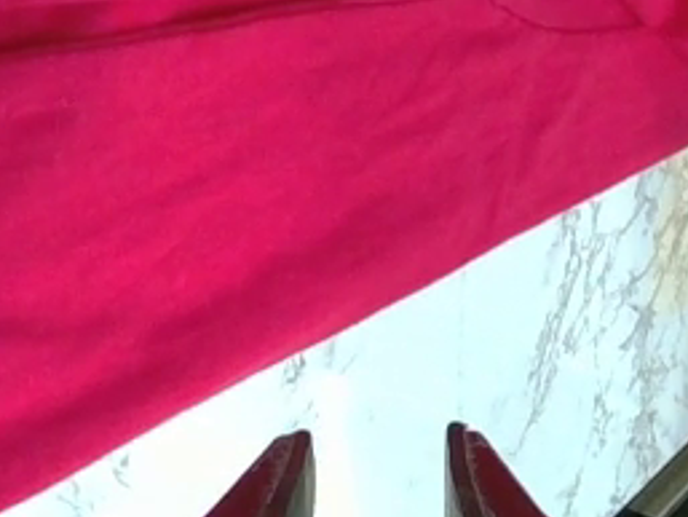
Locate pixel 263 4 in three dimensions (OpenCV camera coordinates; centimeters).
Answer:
(-1.9, -5.9, 25.1)

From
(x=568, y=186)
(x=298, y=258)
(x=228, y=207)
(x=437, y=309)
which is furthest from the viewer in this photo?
(x=568, y=186)

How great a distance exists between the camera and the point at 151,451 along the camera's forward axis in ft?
0.883

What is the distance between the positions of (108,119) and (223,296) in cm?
6.0

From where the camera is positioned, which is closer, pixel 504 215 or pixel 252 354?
pixel 252 354

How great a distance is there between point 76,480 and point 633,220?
11.17 inches

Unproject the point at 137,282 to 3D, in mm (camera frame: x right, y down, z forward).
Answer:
(-47, 6, 244)

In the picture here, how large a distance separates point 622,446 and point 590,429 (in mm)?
49

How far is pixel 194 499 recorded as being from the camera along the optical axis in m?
0.287

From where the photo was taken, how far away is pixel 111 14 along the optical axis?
0.220m

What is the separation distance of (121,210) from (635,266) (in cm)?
29.7

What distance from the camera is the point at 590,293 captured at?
1.451 ft

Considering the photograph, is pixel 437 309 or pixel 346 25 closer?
pixel 346 25

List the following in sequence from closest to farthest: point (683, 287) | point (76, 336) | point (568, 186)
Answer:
1. point (76, 336)
2. point (568, 186)
3. point (683, 287)

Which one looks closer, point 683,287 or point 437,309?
point 437,309

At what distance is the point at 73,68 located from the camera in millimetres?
213

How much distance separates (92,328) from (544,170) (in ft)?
0.615

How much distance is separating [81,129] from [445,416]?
20.1cm

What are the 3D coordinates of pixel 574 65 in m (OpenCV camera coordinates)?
(0.080, -0.066, 0.363)

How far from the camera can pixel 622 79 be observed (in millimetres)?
391

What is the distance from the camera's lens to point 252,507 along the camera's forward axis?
0.109 m

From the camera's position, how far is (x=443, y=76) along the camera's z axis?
1.012 ft

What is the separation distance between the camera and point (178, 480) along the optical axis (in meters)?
0.281
